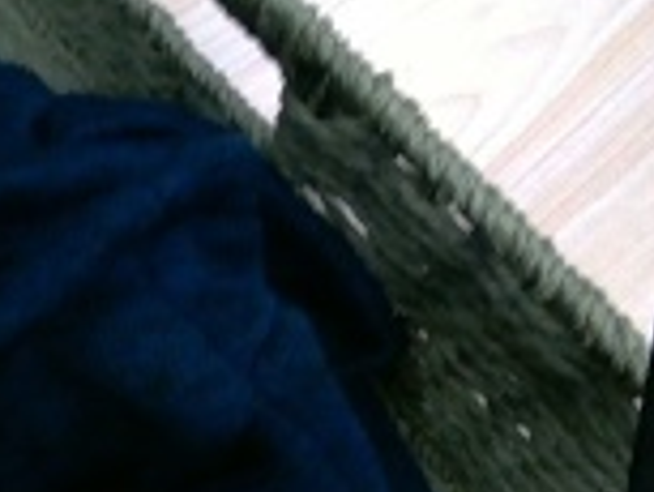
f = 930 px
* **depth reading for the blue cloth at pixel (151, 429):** 6 inches
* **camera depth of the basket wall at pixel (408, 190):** 7 inches
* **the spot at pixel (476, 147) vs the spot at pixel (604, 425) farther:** the spot at pixel (476, 147)
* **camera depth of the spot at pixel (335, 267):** 8 inches
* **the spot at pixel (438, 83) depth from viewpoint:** 12 inches
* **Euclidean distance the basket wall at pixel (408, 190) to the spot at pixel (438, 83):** 6 inches
